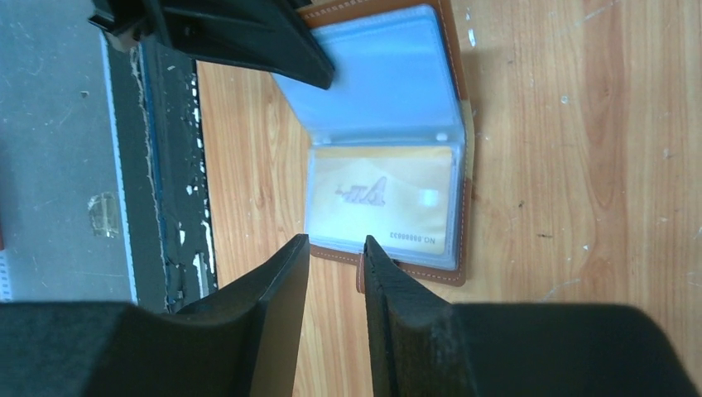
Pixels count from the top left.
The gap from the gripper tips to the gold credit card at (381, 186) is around 0.059 m.
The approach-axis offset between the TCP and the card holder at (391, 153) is 0.061 m.
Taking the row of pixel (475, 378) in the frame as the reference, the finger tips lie above it.
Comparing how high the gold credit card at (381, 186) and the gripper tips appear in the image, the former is higher.
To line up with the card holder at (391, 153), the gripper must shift right.
